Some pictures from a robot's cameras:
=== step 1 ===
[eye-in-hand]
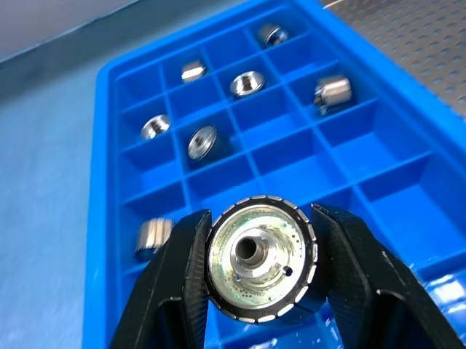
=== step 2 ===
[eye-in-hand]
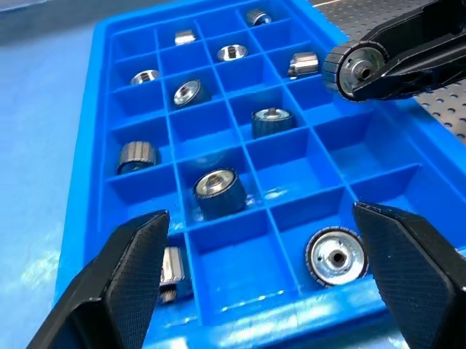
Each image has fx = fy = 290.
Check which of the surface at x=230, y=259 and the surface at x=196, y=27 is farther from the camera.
the surface at x=196, y=27
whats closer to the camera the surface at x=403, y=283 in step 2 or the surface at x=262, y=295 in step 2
the surface at x=403, y=283 in step 2
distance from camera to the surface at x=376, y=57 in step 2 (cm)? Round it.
around 18 cm
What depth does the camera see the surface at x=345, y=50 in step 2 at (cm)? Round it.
around 17 cm
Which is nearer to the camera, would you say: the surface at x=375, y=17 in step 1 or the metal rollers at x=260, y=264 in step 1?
the metal rollers at x=260, y=264 in step 1
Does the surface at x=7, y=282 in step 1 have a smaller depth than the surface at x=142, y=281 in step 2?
no
